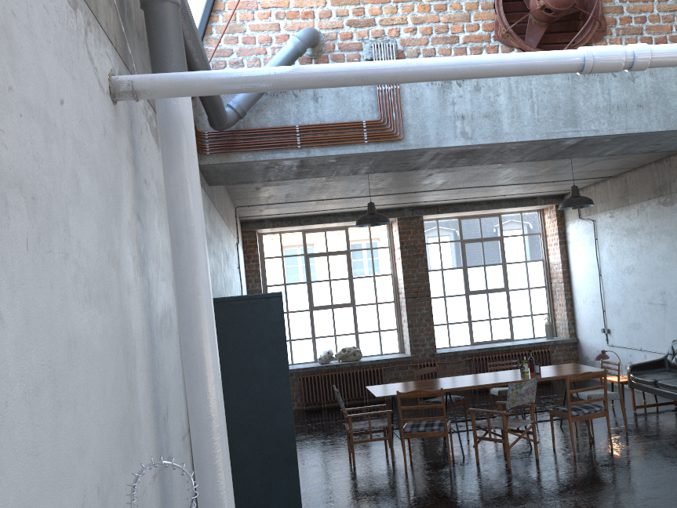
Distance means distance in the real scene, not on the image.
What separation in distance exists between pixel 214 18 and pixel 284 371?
310 centimetres

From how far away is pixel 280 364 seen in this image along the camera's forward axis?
528 centimetres

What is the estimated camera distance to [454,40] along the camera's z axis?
6245 millimetres

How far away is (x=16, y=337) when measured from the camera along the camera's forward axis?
1471mm

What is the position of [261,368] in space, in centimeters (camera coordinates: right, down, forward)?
(-58, 87, 527)

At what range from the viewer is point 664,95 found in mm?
6281

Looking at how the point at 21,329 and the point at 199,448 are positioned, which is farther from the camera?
the point at 199,448

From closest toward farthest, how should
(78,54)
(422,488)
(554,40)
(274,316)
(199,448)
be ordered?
(78,54) → (199,448) → (274,316) → (554,40) → (422,488)

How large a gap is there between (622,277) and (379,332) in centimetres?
513

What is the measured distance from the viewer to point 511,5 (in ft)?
21.6

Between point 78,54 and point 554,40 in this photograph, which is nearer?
point 78,54

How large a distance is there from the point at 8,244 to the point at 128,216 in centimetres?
131

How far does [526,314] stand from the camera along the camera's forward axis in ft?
50.5

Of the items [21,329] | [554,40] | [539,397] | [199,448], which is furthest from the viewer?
[539,397]

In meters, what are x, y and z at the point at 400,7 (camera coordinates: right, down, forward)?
(0.55, -2.19, 6.22)

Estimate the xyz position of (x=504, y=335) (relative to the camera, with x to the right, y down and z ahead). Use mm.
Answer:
(3672, 1819, 15313)

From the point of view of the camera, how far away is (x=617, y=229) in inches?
493

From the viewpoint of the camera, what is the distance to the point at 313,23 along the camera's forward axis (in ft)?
20.1

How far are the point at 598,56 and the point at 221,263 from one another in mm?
5455

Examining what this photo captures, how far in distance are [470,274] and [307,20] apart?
10.1 m

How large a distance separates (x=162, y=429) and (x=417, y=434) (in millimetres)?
5794

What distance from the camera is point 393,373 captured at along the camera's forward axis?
14.3 meters

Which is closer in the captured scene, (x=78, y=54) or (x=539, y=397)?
(x=78, y=54)
